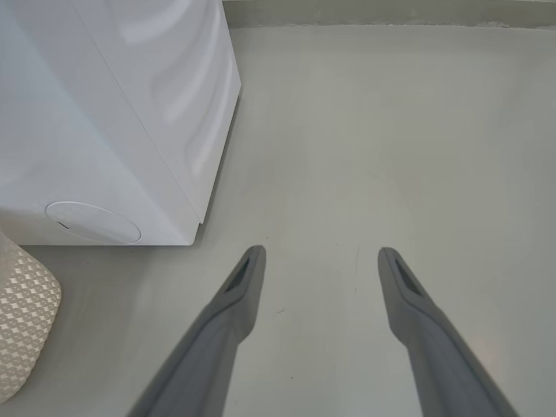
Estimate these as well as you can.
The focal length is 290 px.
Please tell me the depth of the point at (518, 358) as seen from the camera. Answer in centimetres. 27.3 centimetres.
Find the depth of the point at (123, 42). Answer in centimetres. 26.2 centimetres.
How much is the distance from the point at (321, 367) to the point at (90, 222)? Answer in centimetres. 32.5 centimetres.
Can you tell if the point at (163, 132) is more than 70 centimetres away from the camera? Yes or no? No.
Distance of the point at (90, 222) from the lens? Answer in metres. 0.372 metres.
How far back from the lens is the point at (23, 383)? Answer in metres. 0.350 metres.
